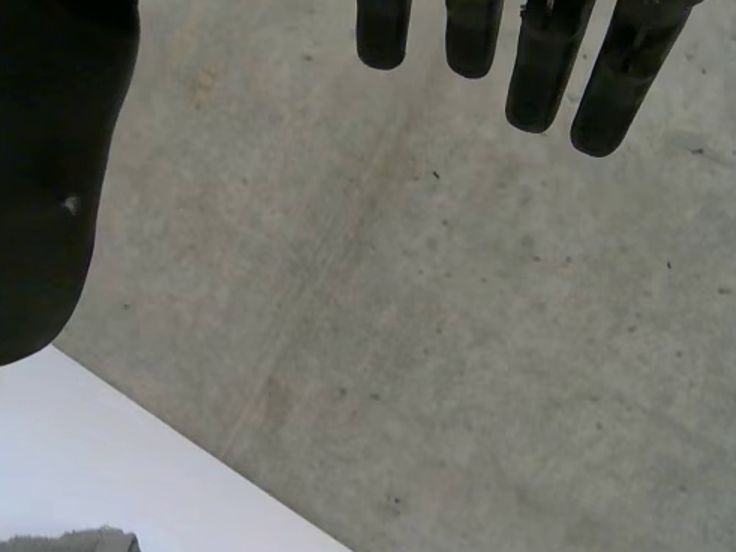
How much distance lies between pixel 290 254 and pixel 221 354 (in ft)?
0.50

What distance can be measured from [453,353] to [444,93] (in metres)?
0.30

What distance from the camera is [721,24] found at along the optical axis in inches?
24.15

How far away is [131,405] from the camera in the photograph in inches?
29.13

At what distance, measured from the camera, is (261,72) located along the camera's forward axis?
2.422 feet

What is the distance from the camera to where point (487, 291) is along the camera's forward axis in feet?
2.15

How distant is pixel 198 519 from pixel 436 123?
19.45 inches

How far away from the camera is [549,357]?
2.087 feet

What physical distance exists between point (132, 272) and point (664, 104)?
2.167 feet

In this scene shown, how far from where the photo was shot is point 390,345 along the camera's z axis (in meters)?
0.68

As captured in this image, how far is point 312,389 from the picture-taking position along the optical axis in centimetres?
69.8

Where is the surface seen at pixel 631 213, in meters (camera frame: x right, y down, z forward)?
(0.278, -0.066, 0.625)

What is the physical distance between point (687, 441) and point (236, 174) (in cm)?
58.8

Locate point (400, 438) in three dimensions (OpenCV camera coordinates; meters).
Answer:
(0.037, 0.184, 0.669)

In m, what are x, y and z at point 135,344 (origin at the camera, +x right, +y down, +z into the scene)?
(-0.301, 0.088, 0.759)

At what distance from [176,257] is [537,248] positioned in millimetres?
443

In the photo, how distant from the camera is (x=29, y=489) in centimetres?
49.4

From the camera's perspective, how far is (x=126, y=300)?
76.7 centimetres
